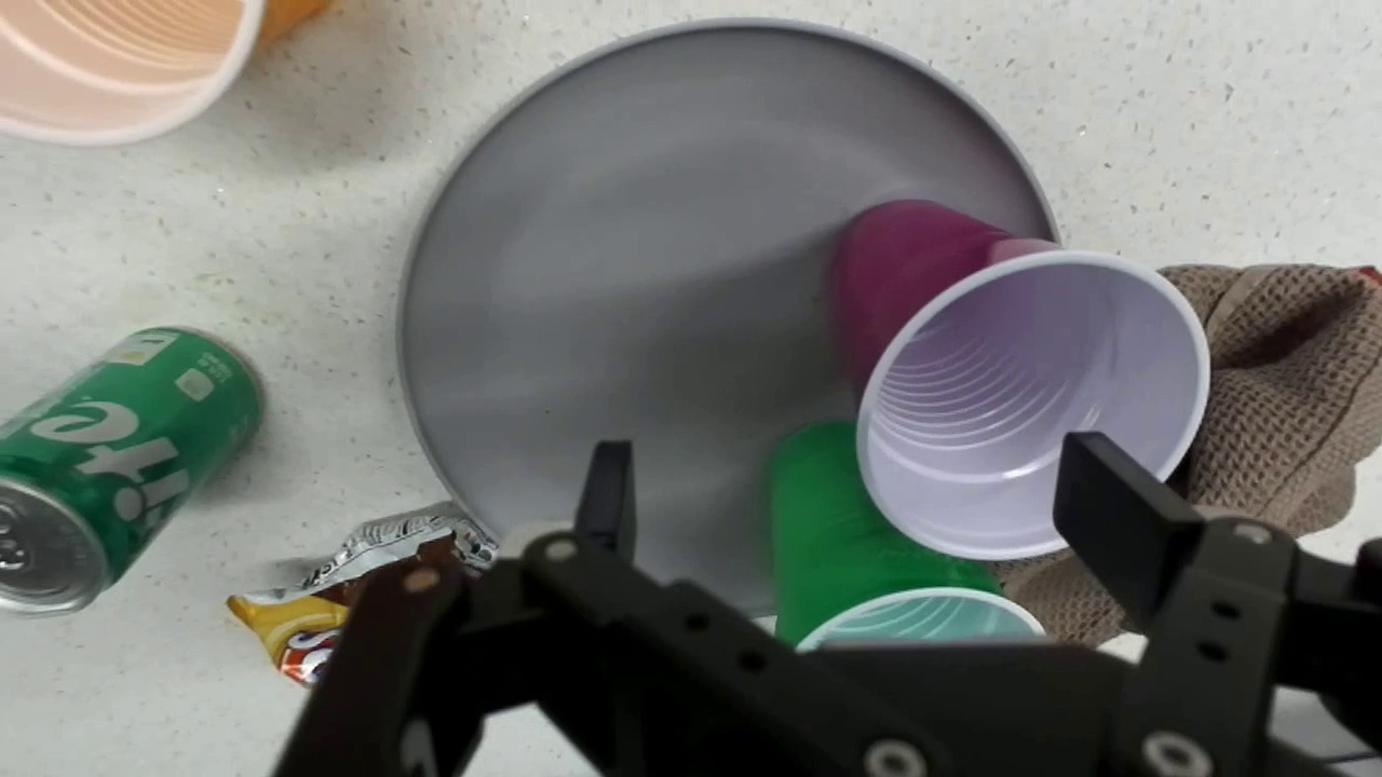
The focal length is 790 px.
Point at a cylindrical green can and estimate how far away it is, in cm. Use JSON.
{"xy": [122, 440], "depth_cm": 25.1}
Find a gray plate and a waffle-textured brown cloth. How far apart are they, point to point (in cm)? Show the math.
Gray plate: pixel (611, 314), depth ≈ 31.5 cm
Waffle-textured brown cloth: pixel (1288, 314), depth ≈ 31.1 cm
Offset across the image ≈ 26.7 cm
Depth offset = 31.5 - 31.1 = 0.4 cm
Total distance = √(offset across the image² + depth offset²) = √(26.7² + 0.4²) = 26.7 cm
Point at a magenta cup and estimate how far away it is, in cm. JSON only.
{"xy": [1019, 341], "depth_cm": 26.2}
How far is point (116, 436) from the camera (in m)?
0.25
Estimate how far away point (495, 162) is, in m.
0.28
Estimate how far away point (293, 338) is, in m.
0.32
